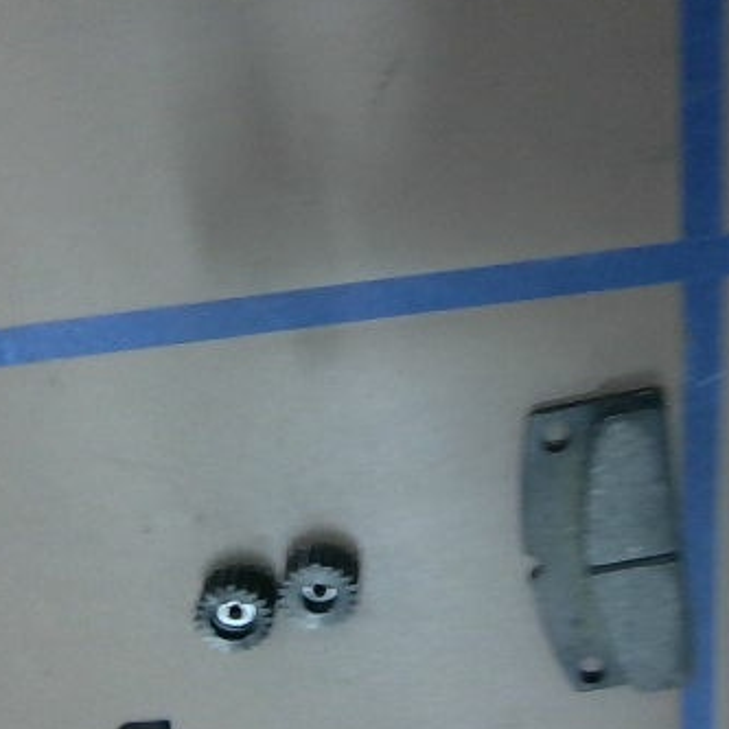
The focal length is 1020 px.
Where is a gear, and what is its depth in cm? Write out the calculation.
Location: (241, 594)
Edge pixels: (235, 565), (235, 649)
Span in the image = 649 - 565 = 84 px
Physical span ≈ 2.4 cm
Depth = focal length · physical span / span in the image = 1020 · 2.4 / 84 = 29.1 cm
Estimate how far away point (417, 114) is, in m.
0.232
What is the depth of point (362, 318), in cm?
25.1
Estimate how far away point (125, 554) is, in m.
0.277
